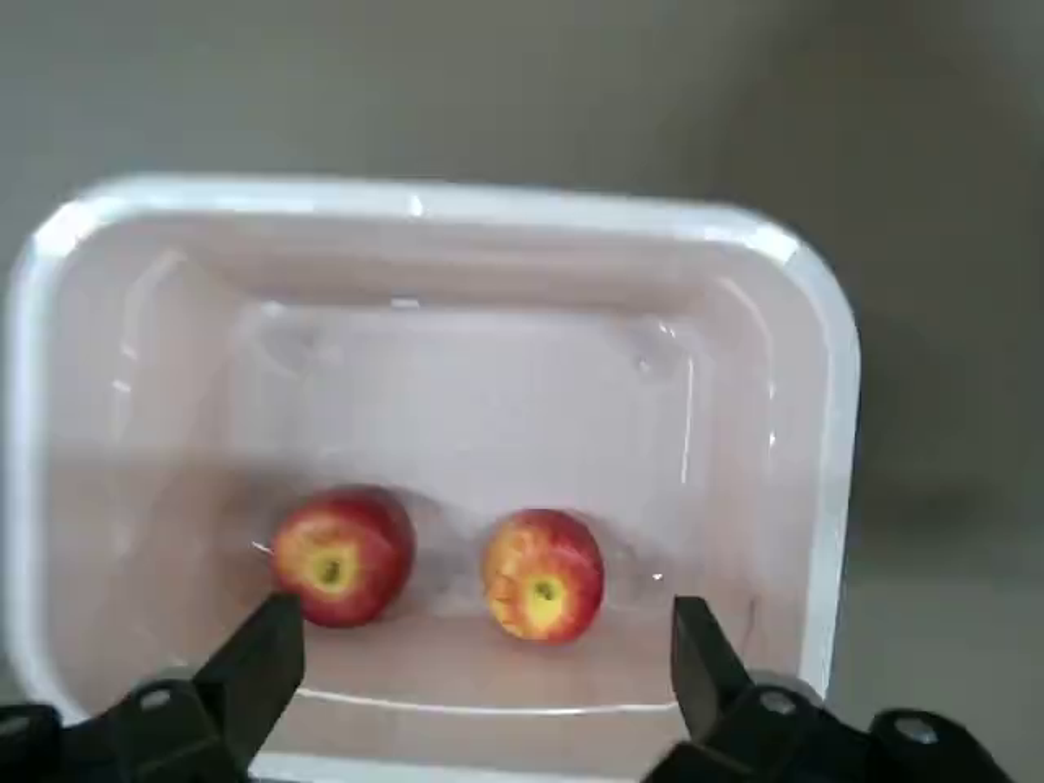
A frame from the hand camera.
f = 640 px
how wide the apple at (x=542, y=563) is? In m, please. 0.063m.
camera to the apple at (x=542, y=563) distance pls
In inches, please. 12.8in.
